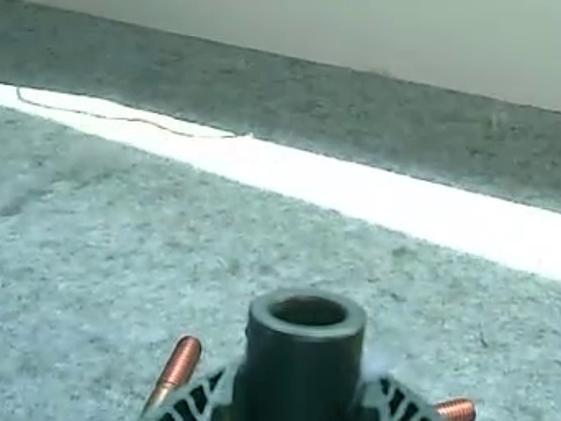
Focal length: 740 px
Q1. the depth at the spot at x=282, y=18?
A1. Roughly 0.512 meters.

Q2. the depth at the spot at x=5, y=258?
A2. Roughly 0.341 meters.

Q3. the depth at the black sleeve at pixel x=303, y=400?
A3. Roughly 0.116 meters.

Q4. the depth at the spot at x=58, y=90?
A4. Roughly 0.481 meters.

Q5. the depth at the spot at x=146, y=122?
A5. Roughly 0.446 meters.

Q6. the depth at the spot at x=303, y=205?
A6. Roughly 0.372 meters.

